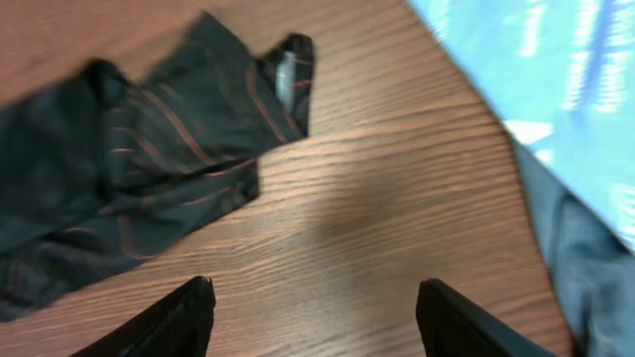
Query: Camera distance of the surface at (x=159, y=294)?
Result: 271 mm
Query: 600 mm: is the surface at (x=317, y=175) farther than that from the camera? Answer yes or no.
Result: no
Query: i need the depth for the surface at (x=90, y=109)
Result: 265 mm
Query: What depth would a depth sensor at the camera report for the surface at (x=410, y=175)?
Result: 254 mm
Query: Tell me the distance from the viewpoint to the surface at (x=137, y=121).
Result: 262 mm
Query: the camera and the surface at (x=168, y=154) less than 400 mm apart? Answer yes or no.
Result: yes
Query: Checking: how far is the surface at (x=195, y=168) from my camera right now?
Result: 261 mm
